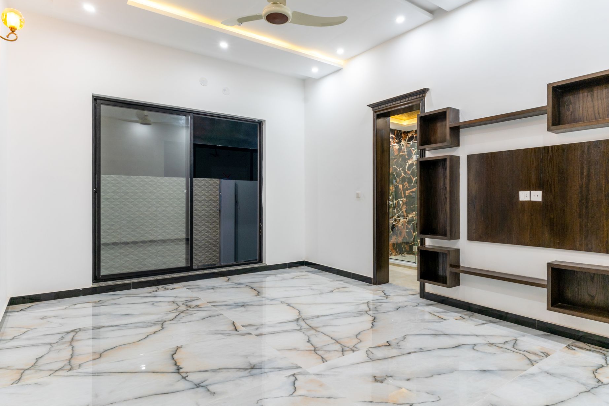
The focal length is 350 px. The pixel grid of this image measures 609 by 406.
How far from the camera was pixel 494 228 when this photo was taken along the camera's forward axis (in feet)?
10.6

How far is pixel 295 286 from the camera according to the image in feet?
14.3

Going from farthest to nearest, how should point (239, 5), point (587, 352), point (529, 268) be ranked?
point (239, 5), point (529, 268), point (587, 352)

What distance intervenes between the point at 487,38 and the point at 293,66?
2.54 m

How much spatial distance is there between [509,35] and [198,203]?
3946mm

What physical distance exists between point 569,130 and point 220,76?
4.07 metres

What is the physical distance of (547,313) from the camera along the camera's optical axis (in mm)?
2854

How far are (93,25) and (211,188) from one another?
227cm

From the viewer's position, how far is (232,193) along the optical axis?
5.12m

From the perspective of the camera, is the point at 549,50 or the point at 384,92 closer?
the point at 549,50

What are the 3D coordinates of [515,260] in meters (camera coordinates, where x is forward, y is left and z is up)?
(3.08, -1.85, -0.51)

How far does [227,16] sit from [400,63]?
2039 mm

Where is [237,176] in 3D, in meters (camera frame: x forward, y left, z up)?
(5.18, 0.99, 0.38)

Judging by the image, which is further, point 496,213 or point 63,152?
point 63,152

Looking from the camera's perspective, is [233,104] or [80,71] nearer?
[80,71]

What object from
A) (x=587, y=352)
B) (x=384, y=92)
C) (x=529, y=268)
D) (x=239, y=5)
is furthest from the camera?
(x=384, y=92)

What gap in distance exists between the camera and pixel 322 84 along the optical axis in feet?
17.6

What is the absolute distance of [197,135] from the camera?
15.8ft

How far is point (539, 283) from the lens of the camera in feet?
9.01

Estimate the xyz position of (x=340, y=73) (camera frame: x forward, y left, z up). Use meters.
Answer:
(5.05, -0.52, 1.85)

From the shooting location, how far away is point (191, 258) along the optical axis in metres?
4.71

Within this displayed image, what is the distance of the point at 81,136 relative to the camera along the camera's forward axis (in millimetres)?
3918

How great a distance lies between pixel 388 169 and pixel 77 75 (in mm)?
3793
